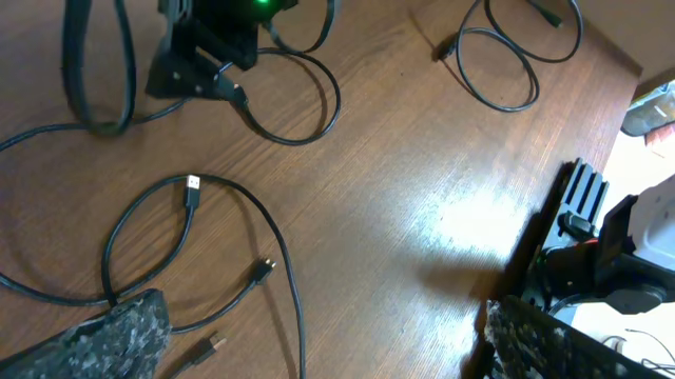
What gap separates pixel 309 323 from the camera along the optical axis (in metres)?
0.34

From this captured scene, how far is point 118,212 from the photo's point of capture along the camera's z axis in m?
0.32

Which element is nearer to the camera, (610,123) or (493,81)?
(493,81)

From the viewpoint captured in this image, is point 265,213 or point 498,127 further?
point 498,127

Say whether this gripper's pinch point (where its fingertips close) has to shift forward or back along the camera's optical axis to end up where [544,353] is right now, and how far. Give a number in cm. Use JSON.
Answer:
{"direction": "back", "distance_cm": 1.9}

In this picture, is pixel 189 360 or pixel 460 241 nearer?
pixel 189 360

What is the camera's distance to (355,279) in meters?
0.36

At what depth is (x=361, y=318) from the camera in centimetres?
35.3

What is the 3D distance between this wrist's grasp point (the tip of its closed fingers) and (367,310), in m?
0.28

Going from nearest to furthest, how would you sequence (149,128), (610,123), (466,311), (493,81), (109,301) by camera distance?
1. (109,301)
2. (149,128)
3. (466,311)
4. (493,81)
5. (610,123)

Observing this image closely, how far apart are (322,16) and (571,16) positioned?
52.5 cm

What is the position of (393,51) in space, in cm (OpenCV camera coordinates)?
(8.0, -20.2, 49.3)

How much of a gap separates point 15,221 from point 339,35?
0.41 meters

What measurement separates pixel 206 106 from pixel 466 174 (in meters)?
0.34

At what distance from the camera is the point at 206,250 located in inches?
13.05

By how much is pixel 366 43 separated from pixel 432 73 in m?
0.11

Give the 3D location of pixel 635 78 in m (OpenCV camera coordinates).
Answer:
(0.575, -0.217, 0.655)

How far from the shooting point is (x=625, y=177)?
179.2cm

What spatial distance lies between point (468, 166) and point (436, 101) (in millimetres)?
104

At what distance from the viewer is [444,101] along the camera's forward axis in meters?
0.49

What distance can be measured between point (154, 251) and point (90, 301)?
6.3cm

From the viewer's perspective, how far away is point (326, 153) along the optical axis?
406 millimetres

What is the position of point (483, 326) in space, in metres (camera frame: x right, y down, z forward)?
(0.166, 0.157, 0.390)

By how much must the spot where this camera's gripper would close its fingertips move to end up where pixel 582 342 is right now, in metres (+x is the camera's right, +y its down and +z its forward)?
(0.050, -0.003, -0.027)

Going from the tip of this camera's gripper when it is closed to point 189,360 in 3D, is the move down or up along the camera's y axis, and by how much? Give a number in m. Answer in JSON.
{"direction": "down", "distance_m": 0.116}

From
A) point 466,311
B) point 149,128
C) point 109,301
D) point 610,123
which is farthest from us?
point 610,123

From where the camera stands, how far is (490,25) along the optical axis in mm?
580
